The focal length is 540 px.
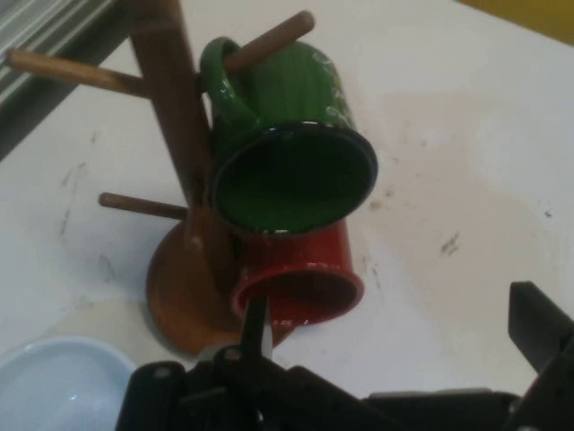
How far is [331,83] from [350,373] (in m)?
0.27

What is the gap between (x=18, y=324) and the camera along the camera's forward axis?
1.582 feet

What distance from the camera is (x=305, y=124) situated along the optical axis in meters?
0.26

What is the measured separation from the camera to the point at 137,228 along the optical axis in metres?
0.53

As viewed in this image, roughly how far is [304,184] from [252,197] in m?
0.03

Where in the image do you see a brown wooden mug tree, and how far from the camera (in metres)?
(170, 117), 0.269 metres

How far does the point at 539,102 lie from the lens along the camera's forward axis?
607mm

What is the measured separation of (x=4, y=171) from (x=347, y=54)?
0.40 m

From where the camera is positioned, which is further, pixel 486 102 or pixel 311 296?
pixel 486 102

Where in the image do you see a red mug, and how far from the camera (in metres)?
(301, 283), 0.448 metres

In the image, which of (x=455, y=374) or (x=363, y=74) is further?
(x=363, y=74)

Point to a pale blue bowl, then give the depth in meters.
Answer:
(53,386), 0.428 meters

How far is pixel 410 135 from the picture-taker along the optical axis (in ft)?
1.92

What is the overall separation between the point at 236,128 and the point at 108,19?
1.726ft

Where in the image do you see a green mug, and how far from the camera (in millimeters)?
(292,153), 314 millimeters

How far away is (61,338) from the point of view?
0.41 meters

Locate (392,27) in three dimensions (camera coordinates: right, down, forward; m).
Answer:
(0.127, -0.228, 0.663)

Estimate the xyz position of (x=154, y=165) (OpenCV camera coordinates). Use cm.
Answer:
(-13.8, -5.1, 56.5)

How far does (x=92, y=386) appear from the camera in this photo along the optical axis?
0.43 meters

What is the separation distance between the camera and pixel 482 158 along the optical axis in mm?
570

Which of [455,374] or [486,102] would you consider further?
[486,102]
